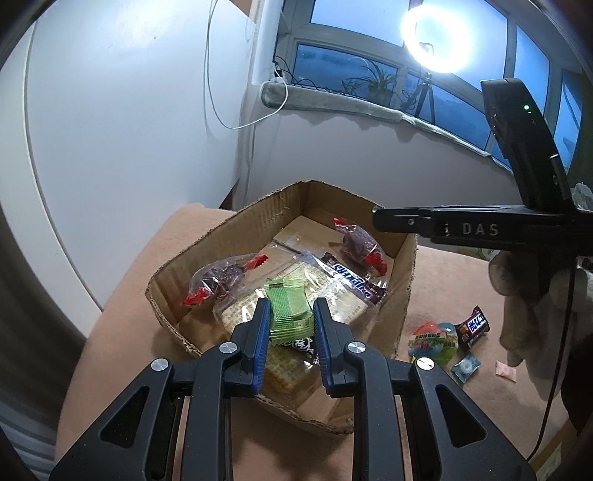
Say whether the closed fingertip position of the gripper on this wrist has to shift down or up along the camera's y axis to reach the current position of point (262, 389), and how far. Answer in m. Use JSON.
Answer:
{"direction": "down", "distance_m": 0.061}

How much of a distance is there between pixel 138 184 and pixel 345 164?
60.0 centimetres

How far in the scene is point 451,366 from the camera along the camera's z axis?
180 millimetres

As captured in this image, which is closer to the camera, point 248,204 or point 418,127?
point 418,127

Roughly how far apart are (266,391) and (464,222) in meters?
0.156

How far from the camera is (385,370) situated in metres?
0.065

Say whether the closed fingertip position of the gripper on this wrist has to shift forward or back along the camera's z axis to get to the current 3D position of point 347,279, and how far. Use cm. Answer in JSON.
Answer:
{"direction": "forward", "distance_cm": 8.3}

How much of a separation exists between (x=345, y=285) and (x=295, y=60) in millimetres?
1395

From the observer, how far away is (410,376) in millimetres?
64

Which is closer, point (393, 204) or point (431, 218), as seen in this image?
point (431, 218)

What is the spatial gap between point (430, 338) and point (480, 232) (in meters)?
0.150

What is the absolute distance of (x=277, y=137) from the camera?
2.097ft

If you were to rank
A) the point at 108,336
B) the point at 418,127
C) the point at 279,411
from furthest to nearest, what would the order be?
the point at 418,127 → the point at 108,336 → the point at 279,411

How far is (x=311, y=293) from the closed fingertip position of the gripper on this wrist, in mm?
59

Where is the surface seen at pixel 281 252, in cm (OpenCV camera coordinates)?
(-1.3, 0.6, 27.4)

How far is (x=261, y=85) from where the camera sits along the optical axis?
0.528 metres

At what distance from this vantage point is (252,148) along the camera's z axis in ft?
2.167

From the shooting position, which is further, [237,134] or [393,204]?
[393,204]

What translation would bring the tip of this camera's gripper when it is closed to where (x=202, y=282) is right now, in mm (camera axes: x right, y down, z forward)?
(-67, -9, 29)

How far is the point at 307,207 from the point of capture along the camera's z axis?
13.18 inches

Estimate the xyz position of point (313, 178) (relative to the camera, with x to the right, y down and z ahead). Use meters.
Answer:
(0.069, -0.223, 0.709)

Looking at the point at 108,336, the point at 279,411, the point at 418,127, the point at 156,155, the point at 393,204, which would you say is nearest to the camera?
the point at 279,411

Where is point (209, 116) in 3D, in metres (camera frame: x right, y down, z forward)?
(-0.161, -0.256, 0.372)

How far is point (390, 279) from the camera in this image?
253 mm

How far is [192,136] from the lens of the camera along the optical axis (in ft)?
1.092

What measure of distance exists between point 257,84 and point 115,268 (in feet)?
1.964

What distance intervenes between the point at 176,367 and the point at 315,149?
0.688 m
